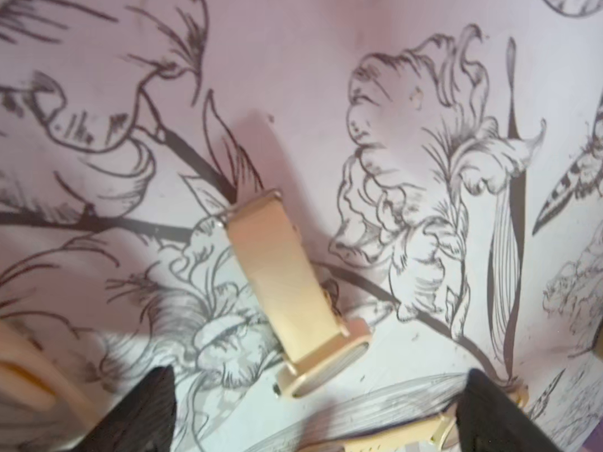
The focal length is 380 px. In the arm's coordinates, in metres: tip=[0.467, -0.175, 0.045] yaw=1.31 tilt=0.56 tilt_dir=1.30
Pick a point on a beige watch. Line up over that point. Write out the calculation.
Beige watch: pixel (323, 343)
Spot straight below the gripper: (299, 358)
Error right in the image ≈ 0.008 m
Error up in the image ≈ 0.002 m
Image right, in the arm's axes = (cos(yaw), sin(yaw)) = (cos(1.31), sin(1.31)) = (0.258, 0.966)
Image up, in the arm's axes = (-sin(yaw), cos(yaw)) = (-0.966, 0.258)
Move = error right × image right + error up × image up = 0.008 × (0.258, 0.966) + 0.002 × (-0.966, 0.258) = (0.000, 0.008) m
Goal = tip + move = (0.467, -0.175) + (0.000, 0.008) = (0.467, -0.167) m
Distance to move = √(0.000² + 0.008²) = 0.008 m
Already lined up (within 0.02 m)? 0.008 < 0.02, so yes
